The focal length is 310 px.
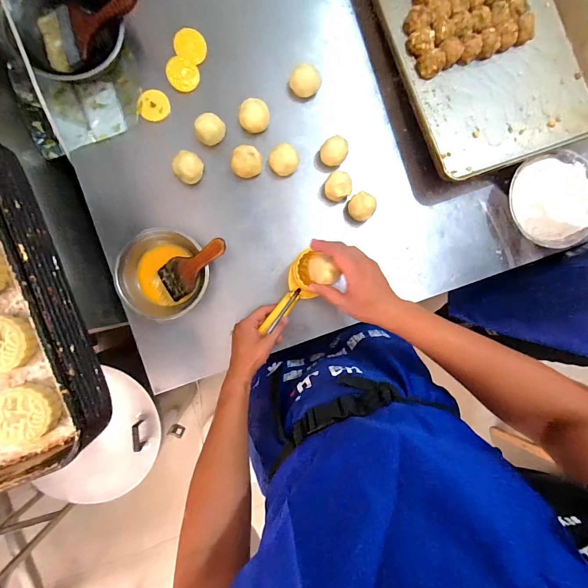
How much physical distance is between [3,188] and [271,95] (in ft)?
1.595

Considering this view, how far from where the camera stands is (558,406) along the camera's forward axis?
359 millimetres

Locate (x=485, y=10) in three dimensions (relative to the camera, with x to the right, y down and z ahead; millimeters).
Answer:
(365, -540, 596)

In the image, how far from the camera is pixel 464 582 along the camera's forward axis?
184 millimetres

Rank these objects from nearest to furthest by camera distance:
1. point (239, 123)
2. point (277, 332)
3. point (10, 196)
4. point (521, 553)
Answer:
point (521, 553)
point (10, 196)
point (277, 332)
point (239, 123)

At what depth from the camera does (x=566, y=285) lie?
2.030ft

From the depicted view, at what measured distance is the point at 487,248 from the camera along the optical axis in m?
0.653

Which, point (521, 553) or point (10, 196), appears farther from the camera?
point (10, 196)

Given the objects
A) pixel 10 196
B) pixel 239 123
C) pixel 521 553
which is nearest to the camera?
pixel 521 553

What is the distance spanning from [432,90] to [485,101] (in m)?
0.108

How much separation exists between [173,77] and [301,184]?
31.5 centimetres

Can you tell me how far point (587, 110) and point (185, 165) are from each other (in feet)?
2.630

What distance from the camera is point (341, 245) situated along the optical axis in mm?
478

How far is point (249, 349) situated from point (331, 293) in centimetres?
17.4

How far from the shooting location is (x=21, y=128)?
55.4 centimetres

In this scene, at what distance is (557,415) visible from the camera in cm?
35.9

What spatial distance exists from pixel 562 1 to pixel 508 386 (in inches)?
30.47

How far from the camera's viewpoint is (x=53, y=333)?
0.360 metres

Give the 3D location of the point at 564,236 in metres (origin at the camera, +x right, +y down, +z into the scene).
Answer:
(0.534, -0.114, 0.617)

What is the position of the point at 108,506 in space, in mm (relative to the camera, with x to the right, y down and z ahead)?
(-850, 975, 1437)

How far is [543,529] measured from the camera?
20.4cm

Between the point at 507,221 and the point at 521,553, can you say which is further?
the point at 507,221
